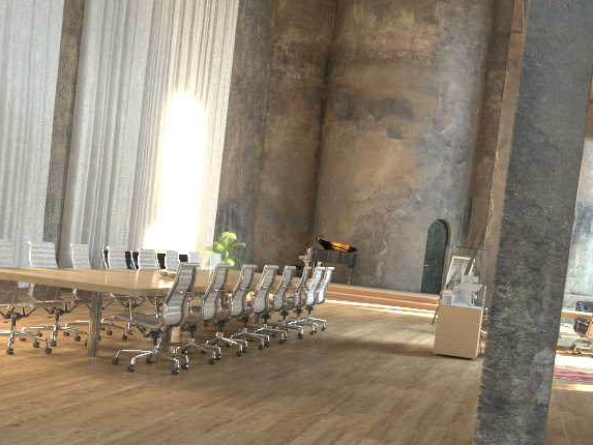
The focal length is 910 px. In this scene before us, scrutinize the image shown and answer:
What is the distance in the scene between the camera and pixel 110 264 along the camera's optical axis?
11251 mm

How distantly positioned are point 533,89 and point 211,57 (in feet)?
59.1

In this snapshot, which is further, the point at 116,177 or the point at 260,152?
the point at 260,152

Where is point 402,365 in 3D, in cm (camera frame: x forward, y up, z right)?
(1081, -172, 127)

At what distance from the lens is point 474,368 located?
1130 cm

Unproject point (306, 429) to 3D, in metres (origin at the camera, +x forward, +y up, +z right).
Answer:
(6.34, -1.46, 0.07)

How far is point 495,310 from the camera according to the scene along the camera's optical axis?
223 inches

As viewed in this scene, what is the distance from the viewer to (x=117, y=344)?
10.0 metres

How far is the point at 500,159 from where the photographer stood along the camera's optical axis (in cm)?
2008

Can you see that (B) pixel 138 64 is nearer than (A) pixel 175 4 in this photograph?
Yes

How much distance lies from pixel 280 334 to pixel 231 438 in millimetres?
6002

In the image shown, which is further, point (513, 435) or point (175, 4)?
point (175, 4)

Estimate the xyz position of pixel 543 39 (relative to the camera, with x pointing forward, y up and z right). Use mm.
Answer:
(5685, 1129, 1536)

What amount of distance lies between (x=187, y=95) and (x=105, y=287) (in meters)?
14.2

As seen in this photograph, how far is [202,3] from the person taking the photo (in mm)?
22175

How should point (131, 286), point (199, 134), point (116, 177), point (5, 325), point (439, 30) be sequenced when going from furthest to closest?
point (439, 30), point (199, 134), point (116, 177), point (5, 325), point (131, 286)

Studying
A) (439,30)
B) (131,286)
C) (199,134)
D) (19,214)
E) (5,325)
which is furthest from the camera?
(439,30)

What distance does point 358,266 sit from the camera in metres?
27.3

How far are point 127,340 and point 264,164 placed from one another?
1834 centimetres

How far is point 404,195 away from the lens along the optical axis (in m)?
27.1

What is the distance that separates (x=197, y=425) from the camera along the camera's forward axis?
611 cm

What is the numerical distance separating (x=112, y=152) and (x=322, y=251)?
29.4 feet

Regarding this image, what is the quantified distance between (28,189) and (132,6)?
4913 mm
